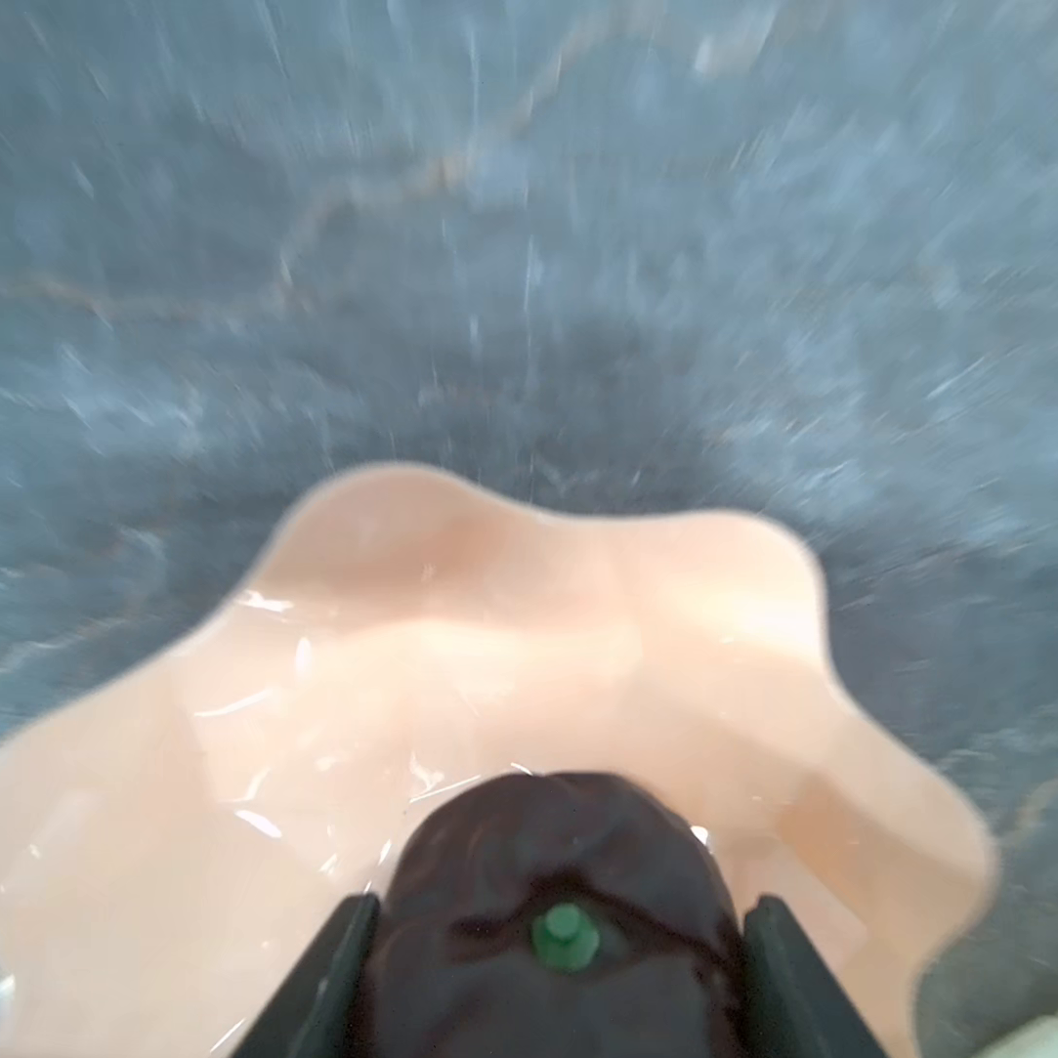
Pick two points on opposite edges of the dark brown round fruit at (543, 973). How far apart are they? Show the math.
Actual size: about 4.4 cm
Endpoints: (362, 973), (738, 973)
Size in pixels = 738 - 362 = 376 px
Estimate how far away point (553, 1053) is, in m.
0.066
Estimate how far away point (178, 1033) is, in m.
0.172
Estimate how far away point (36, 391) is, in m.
0.188
